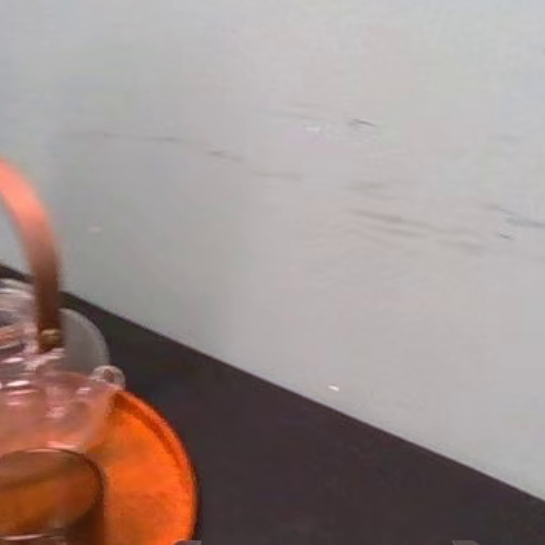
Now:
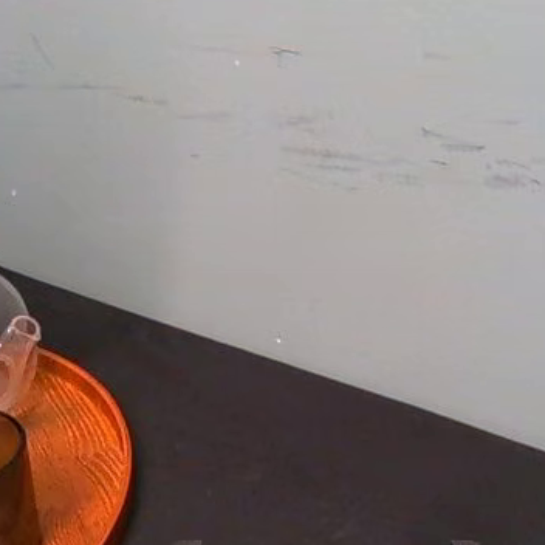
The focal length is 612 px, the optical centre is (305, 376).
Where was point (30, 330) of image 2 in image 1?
[113, 379]
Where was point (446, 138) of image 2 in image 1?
[511, 213]
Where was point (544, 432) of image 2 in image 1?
out of view
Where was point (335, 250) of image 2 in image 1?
[395, 308]
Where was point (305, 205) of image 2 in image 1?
[370, 264]
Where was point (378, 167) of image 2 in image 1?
[443, 235]
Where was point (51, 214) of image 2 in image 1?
[129, 252]
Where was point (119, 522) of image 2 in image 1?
out of view
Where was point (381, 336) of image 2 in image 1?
[435, 394]
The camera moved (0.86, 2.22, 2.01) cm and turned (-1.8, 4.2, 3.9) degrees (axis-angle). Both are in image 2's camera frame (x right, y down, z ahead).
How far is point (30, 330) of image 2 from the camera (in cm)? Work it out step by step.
Same point in image 1: (113, 379)
Lens distortion: small
Corrected for the turn = (113, 379) rotated by (1.8, -4.2, -3.9) degrees = (63, 375)
Shift in y = 375 - 330 = 45 px
Pixels from centre = 375 - 376 = -1 px
Depth = (focal length * move down - pixels from centre * move ahead) / shift = (612 * 2.22 - (-1) * 2.01) / 45 = (1358.64 - (-2.01)) / 45 = 1360.65 / 45 = 30.2 cm
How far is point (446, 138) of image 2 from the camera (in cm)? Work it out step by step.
Same point in image 1: (511, 213)
Lens distortion: small
Corrected for the turn = (511, 213) rotated by (1.8, -4.2, -3.9) degrees = (452, 184)
Shift in y = 184 - 138 = 46 px
Pixels from centre = 184 - 376 = -192 px
Depth = (focal length * move down - pixels from centre * move ahead) / shift = (612 * 2.22 - (-192) * 2.01) / 46 = (1358.64 - (-385.92)) / 46 = 1744.56 / 46 = 37.9 cm
